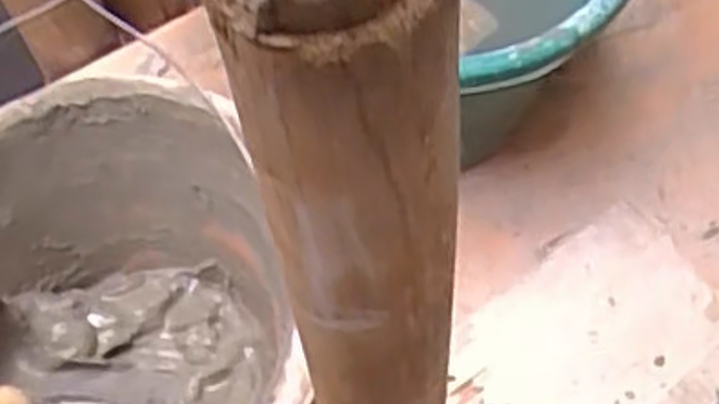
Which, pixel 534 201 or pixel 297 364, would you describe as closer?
pixel 297 364

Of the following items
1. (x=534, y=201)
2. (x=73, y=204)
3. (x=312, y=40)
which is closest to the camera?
(x=312, y=40)

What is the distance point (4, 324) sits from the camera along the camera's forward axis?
2.174ft

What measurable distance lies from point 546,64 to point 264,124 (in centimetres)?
36.6

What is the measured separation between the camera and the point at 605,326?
723mm

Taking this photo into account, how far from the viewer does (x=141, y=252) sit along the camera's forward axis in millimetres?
715

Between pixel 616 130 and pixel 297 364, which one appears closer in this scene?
pixel 297 364

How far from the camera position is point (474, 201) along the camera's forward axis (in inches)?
30.58

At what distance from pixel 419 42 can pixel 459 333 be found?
0.50 m

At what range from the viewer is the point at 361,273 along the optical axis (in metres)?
0.31

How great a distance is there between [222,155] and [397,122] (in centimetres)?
39.6

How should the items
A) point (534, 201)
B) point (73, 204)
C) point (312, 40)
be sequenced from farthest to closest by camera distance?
point (534, 201)
point (73, 204)
point (312, 40)

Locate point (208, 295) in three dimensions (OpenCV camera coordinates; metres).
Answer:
(-0.099, 0.061, 0.718)

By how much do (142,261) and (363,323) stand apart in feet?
1.33

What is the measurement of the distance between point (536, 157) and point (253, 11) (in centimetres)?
60.3

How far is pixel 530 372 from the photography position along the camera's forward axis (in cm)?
70.2

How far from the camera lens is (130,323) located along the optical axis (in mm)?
696

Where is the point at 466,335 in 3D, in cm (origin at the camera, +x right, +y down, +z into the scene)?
(7.1, 8.8, 71.4)

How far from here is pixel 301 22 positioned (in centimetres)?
20.9

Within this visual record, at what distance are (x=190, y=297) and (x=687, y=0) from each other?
458 millimetres

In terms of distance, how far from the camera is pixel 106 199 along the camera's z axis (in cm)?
68.0

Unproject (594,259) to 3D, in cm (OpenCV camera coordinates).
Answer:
(16.2, 3.9, 74.6)
